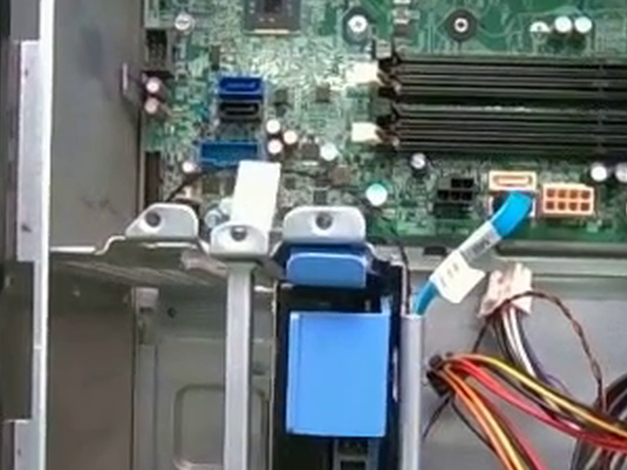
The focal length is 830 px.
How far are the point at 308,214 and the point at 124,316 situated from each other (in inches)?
6.20

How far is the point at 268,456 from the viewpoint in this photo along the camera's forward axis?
177 millimetres

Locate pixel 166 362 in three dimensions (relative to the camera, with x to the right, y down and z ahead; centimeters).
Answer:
(-5.9, 5.2, 33.1)

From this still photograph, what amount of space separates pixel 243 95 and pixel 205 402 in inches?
4.75

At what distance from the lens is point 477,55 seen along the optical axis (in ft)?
1.06

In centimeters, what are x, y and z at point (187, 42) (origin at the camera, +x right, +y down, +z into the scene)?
(-4.8, -7.2, 33.0)

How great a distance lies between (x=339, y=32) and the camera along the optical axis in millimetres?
328

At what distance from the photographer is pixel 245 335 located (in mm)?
179

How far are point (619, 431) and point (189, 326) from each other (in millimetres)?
170

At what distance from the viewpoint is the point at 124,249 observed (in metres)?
0.19

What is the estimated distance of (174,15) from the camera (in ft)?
1.09

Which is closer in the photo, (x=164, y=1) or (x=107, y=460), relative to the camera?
(x=107, y=460)

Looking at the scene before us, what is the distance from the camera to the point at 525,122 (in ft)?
1.03

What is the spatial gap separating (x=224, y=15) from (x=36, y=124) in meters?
0.17

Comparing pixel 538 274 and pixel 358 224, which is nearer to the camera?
pixel 358 224

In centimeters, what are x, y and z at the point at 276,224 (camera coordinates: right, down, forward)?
(-1.4, -0.3, 32.1)

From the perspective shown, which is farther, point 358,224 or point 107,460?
point 107,460

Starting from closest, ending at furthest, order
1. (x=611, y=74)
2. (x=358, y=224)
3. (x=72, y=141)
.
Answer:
(x=358, y=224)
(x=72, y=141)
(x=611, y=74)

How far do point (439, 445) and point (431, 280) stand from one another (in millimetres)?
91

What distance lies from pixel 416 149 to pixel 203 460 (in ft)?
0.49

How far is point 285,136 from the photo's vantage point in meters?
0.31

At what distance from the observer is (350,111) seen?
12.73 inches

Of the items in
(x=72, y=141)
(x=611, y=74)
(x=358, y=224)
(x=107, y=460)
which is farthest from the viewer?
(x=611, y=74)
